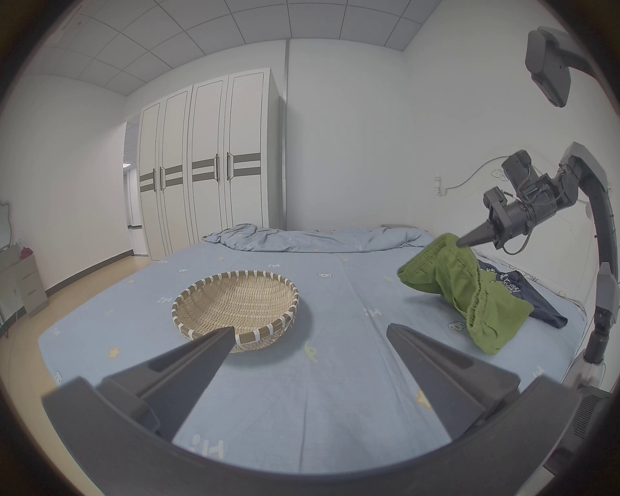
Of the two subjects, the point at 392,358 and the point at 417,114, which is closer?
the point at 392,358

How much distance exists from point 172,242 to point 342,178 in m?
1.932

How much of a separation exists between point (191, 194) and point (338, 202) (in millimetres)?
1499

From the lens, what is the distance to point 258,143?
1197 mm

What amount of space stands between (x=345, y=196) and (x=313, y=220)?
1.478ft

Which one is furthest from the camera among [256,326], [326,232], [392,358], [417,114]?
[417,114]

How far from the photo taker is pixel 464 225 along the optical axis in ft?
3.204

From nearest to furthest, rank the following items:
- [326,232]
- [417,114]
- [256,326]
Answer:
1. [256,326]
2. [326,232]
3. [417,114]

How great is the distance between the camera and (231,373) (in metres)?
0.232

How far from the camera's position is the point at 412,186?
1.753 m

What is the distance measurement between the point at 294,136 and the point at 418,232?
5.087 feet

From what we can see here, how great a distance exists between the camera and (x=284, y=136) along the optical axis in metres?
1.598

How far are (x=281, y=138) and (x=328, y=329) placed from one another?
6.179 feet

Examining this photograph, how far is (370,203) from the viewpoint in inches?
71.78

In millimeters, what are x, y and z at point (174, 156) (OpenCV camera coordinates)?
(-1291, -872, 1179)

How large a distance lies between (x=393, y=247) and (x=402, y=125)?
5.355 ft

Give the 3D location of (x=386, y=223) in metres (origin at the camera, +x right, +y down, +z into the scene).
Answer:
(0.894, -0.290, 1.883)

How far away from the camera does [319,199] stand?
1.818 m

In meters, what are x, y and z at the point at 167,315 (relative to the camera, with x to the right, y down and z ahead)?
(-0.389, 0.183, 0.347)

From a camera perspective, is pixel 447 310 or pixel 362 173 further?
pixel 362 173

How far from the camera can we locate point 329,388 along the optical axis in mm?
218

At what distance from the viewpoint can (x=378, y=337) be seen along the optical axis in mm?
318

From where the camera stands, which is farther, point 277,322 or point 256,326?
point 256,326
